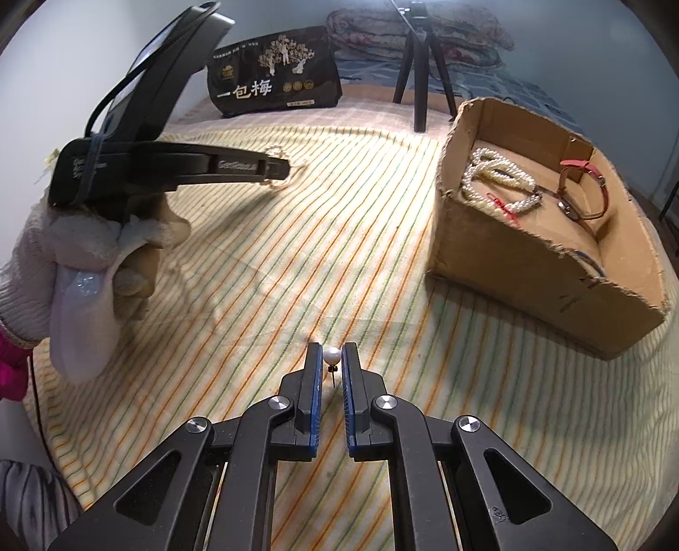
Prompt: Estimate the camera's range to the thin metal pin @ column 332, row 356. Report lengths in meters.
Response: It's 0.120 metres away.

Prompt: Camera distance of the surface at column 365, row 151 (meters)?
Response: Looks like 0.262 metres.

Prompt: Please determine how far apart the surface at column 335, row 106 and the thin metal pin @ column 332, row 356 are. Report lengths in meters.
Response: They're about 0.410 metres apart.

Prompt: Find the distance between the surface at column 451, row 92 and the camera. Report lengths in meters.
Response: Roughly 0.321 metres.

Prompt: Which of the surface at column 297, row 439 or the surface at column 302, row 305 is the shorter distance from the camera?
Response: The nearer one is the surface at column 297, row 439.

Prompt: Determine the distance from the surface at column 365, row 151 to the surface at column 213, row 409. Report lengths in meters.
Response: Looks like 0.266 metres.

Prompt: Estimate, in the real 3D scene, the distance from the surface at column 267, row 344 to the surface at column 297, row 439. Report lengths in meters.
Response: Close to 0.084 metres.

